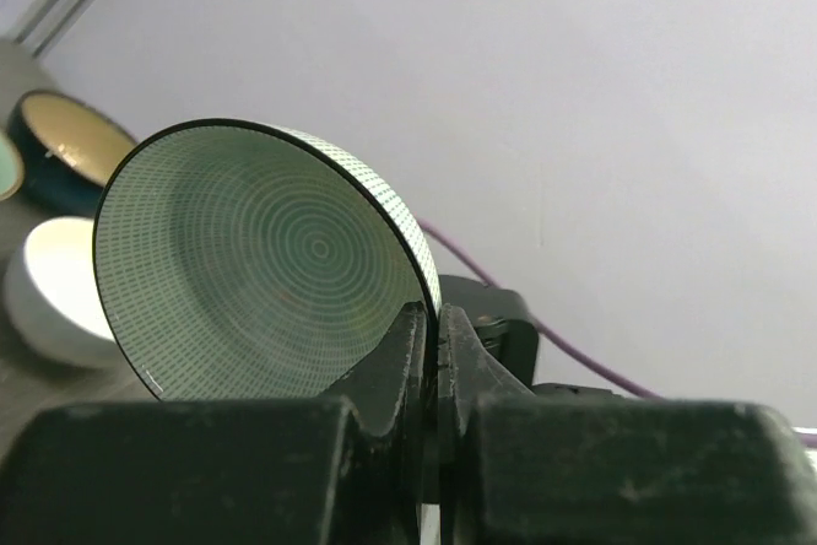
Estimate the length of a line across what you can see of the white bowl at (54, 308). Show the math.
Actual size: about 9.6 cm
Edges: (40, 225), (70, 363)
Size in the image = sqrt((70 - 40)^2 + (363 - 225)^2) = 141 px
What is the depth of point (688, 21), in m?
0.560
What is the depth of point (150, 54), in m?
0.626
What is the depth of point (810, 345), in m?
0.593
